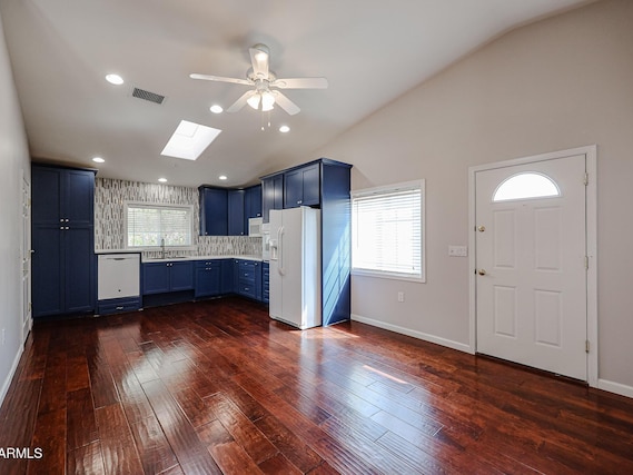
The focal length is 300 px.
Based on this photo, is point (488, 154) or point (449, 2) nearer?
point (449, 2)

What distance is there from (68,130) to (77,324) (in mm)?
2777

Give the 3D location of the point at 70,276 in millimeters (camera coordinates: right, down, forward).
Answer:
(-3882, 617, 4830)

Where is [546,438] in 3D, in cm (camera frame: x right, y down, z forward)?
(147, 128, 192)

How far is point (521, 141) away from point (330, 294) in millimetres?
2913

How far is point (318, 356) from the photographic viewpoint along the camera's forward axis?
326cm

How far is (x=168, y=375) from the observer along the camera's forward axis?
2829mm

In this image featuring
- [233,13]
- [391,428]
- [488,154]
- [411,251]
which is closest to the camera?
[391,428]

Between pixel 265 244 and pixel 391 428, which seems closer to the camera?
pixel 391 428

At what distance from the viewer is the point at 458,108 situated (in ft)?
11.2

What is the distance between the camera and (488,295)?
3.22 meters

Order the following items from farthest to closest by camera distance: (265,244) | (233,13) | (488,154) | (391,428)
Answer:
(265,244) → (488,154) → (233,13) → (391,428)

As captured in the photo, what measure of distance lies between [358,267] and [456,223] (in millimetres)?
1584

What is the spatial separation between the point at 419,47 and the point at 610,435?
355 centimetres

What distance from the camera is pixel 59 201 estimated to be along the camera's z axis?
187 inches

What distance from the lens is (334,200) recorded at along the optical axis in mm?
4444

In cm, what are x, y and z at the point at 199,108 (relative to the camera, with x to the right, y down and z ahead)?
(-148, -164, 387)

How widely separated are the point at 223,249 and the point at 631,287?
21.8ft

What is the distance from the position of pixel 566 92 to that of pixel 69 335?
6.23m

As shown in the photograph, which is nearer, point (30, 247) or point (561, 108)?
point (561, 108)

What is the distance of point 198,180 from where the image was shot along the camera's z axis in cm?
632

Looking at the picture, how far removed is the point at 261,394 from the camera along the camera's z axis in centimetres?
247

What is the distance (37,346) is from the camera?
359cm
